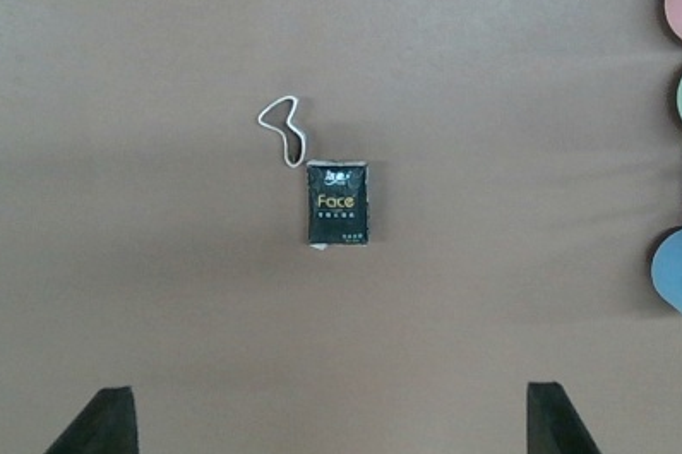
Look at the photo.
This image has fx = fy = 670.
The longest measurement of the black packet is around 7.4 centimeters.
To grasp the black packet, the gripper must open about 5.1 centimeters.
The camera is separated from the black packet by 58.1 centimeters.
